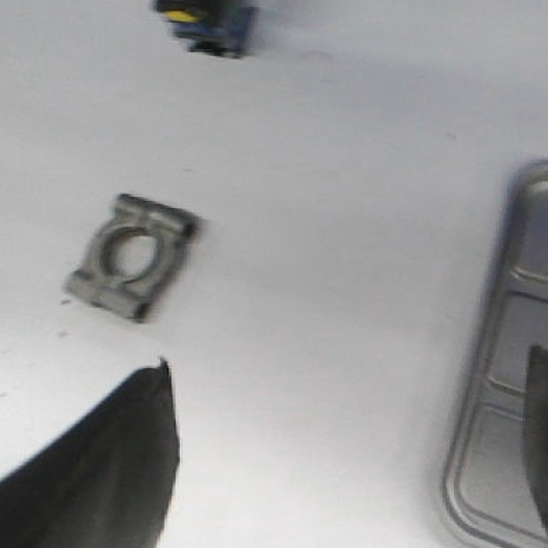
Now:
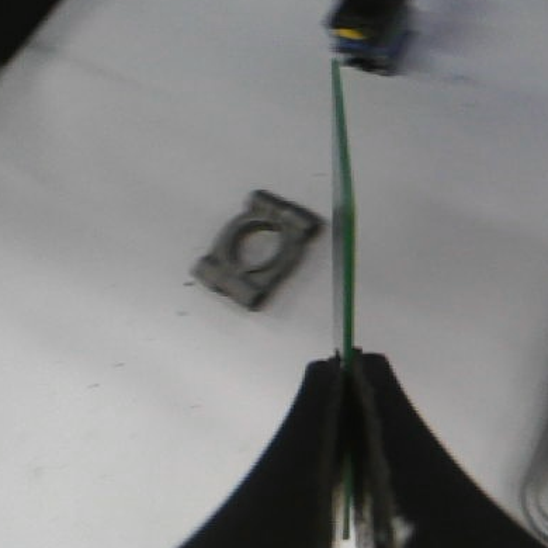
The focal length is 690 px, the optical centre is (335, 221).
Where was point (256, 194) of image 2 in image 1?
[120, 198]
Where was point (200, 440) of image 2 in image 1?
hidden
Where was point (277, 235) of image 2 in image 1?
[152, 240]
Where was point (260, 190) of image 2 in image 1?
[124, 193]
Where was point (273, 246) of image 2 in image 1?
[149, 252]
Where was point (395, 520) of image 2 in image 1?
on the gripper
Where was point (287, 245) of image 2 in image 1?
[162, 249]
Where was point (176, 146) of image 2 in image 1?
[35, 156]
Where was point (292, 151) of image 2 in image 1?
[161, 148]
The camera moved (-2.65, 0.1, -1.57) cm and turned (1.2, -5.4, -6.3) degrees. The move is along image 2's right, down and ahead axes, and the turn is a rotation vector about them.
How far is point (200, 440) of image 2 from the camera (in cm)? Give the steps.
In image 1: hidden, so can't triangulate
Estimated depth ≈ 30.7 cm
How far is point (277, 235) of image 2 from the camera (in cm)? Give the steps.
In image 1: (152, 240)
Lens distortion: small
With the camera's turn undone = (152, 240) rotated by (-1.2, 5.4, 6.3) degrees = (218, 238)
Parallax in x = 218 - 277 = -59 px
Pixels from centre = 218 - 335 = -117 px
Depth = (focal length × move right - pixels from centre × move ahead) / parallax = (690 × (-2.65) - (-117) × (-1.57)) / (-59) = (-1828.5 - 183.69) / (-59) = -2012.19 / (-59) = 34.1 cm
